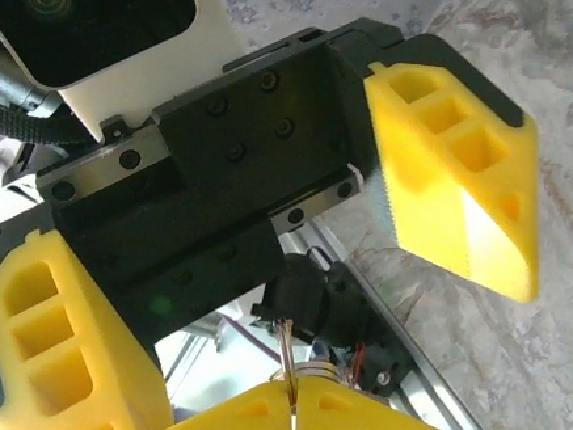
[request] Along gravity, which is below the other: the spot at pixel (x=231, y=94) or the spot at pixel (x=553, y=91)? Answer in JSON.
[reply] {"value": "spot at pixel (x=553, y=91)"}
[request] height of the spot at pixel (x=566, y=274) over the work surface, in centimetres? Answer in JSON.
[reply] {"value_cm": 0.0}
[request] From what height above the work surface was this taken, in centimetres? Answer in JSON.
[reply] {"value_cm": 40.1}
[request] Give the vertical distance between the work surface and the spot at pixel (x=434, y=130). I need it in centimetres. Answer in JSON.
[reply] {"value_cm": 32.3}
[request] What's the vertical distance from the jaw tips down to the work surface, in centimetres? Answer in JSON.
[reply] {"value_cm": 34.5}
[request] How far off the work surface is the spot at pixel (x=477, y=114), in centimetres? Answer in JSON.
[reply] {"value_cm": 31.9}
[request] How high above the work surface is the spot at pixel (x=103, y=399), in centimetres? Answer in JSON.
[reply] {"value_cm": 37.3}
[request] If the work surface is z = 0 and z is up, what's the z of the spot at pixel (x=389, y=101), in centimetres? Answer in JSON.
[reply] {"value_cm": 33.4}
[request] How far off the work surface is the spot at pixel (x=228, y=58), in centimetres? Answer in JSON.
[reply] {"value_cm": 36.2}
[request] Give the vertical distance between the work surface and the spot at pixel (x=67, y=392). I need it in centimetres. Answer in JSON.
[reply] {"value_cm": 37.7}
